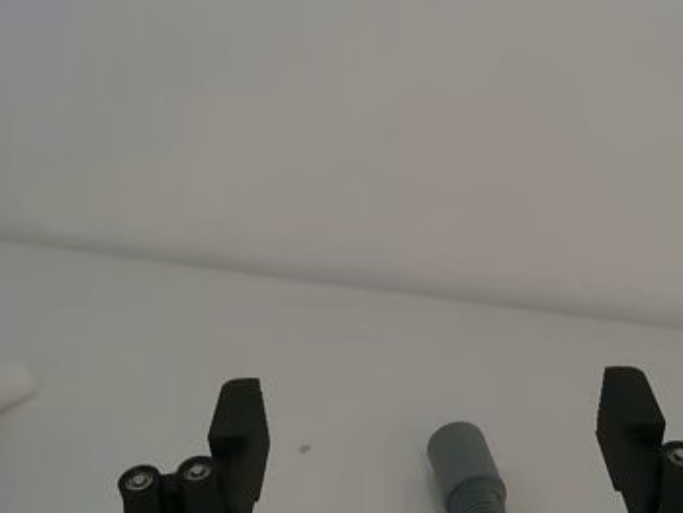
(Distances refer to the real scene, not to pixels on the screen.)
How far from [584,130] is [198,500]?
0.32 metres

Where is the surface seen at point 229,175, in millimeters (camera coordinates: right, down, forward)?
(-65, -48, 469)

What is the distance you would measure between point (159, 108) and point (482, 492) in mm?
292

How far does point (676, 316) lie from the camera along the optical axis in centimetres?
44.1

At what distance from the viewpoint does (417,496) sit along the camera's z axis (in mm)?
320

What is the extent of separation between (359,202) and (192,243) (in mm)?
116

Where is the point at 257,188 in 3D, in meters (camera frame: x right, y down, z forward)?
(-0.049, -0.040, 0.470)

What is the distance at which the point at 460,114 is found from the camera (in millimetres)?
416

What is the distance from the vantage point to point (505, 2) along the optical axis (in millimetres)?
382

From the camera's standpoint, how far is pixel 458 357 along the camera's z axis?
0.40 metres

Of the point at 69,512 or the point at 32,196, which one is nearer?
the point at 69,512

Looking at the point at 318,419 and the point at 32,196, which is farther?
the point at 32,196

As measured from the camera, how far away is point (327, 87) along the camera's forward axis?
1.402 feet

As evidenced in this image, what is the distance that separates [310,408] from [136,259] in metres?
0.19

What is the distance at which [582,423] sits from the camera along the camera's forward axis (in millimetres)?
358

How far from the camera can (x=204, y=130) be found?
458 millimetres

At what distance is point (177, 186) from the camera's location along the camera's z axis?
0.48m

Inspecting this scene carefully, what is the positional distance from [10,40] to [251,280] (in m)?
0.19

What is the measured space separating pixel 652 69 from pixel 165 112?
268mm

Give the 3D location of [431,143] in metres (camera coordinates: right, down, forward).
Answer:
(0.050, -0.061, 0.428)
